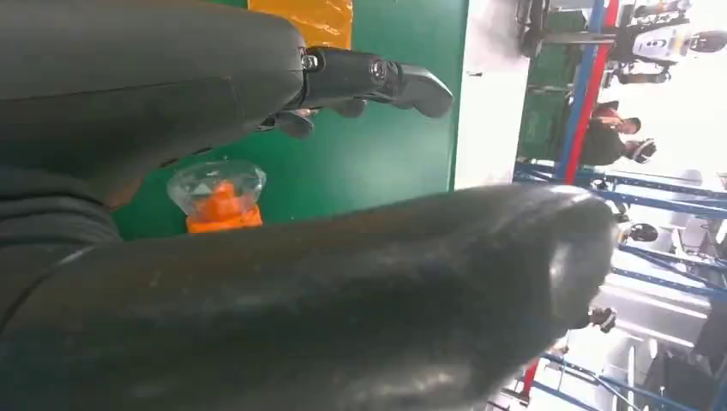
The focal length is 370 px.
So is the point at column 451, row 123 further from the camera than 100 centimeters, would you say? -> Nope
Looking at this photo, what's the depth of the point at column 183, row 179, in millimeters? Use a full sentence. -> The point at column 183, row 179 lies at roughly 233 millimeters from the camera.
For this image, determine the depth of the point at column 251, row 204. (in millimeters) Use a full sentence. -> The depth of the point at column 251, row 204 is 243 millimeters.
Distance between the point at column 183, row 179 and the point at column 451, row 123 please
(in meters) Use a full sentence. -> Going straight from the point at column 183, row 179 to the point at column 451, row 123 covers 0.531 meters.
